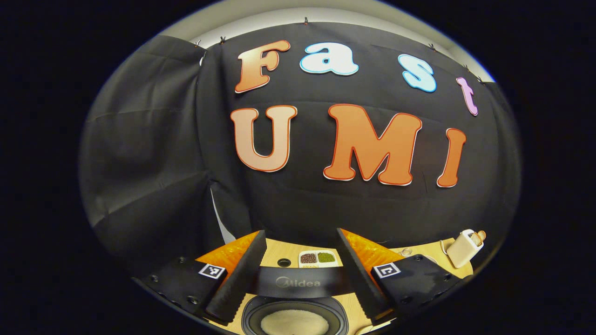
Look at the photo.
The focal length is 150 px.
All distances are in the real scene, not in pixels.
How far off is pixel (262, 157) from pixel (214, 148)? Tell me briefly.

Estimated: 11.8 in.

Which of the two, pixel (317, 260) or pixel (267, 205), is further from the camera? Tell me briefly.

Pixel (267, 205) is the farther one.

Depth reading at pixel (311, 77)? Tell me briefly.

18.1 in from the camera.

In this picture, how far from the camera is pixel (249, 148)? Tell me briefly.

Somewhere near 24.2 in.

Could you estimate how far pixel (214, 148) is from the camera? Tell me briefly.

Roughly 26.6 in from the viewpoint.

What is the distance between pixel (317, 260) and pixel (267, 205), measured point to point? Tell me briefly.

I get 14.4 in.

